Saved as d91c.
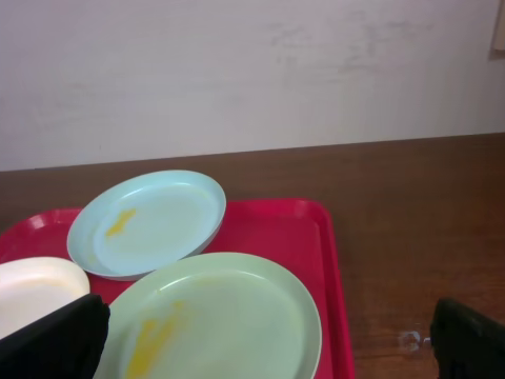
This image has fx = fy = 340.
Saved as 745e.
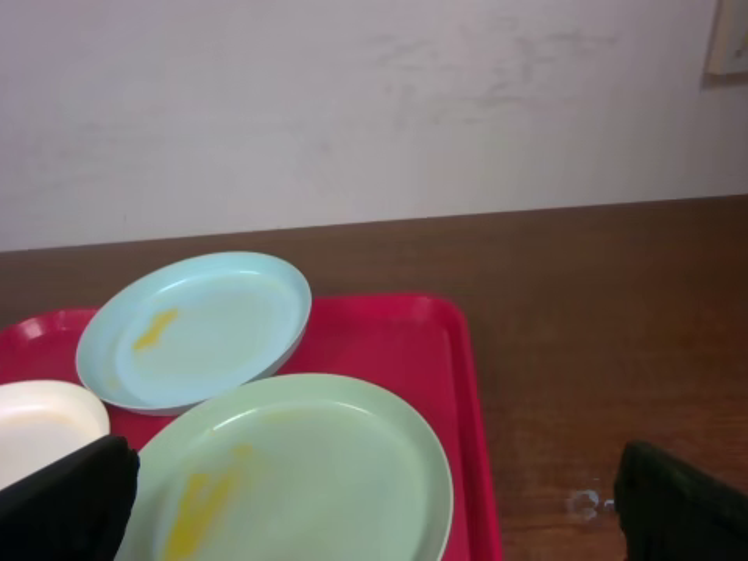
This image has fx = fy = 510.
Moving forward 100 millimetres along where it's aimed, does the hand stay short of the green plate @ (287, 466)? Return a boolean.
True
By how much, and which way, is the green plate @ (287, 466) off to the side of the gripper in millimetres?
Approximately 52 millimetres left.
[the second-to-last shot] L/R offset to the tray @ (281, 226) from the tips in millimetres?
Maybe 15 millimetres right.
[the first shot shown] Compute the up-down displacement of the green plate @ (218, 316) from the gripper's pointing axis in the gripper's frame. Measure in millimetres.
Roughly 155 millimetres down.
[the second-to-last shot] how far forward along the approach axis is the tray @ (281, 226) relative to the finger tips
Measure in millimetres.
Estimated 287 millimetres.
